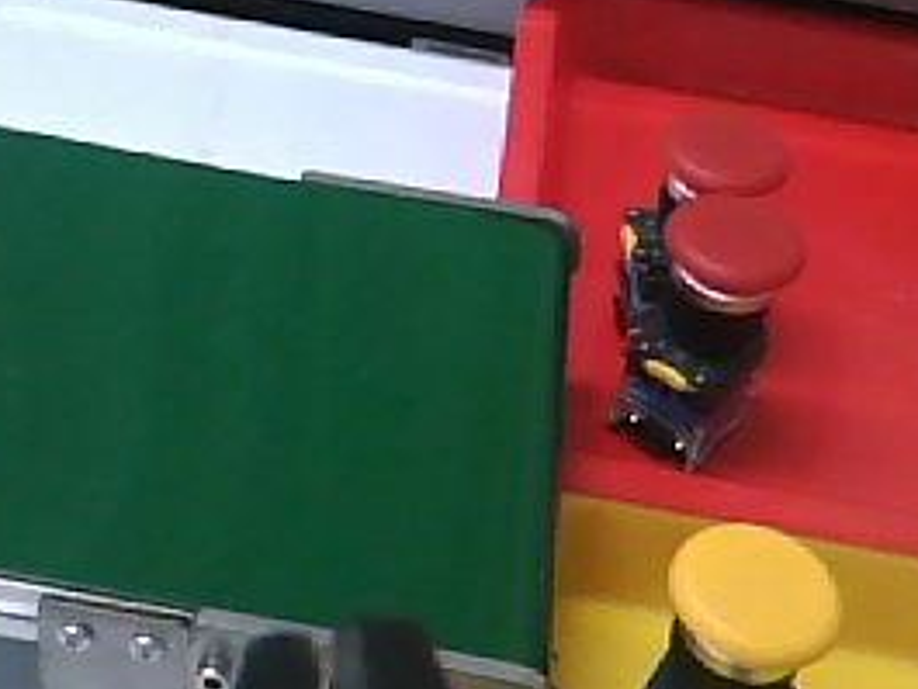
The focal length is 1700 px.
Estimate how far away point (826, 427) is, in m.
0.52
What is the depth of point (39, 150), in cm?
46.9
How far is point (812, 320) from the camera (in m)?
0.56
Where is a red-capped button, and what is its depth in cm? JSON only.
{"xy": [722, 147], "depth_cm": 49.4}
